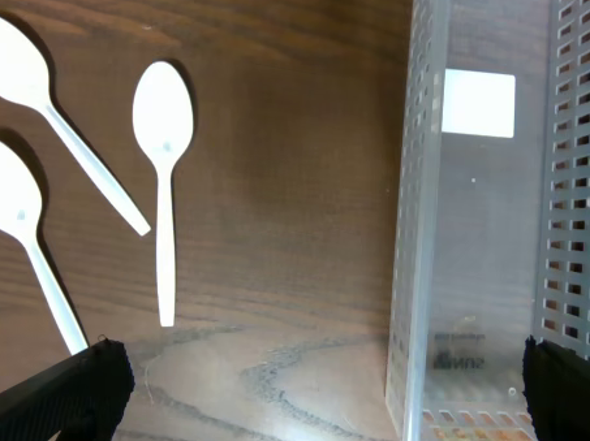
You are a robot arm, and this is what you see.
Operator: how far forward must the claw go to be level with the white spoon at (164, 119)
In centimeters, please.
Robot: around 20.5cm
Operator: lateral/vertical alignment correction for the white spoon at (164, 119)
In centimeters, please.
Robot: 10.2cm to the left, 0.7cm up
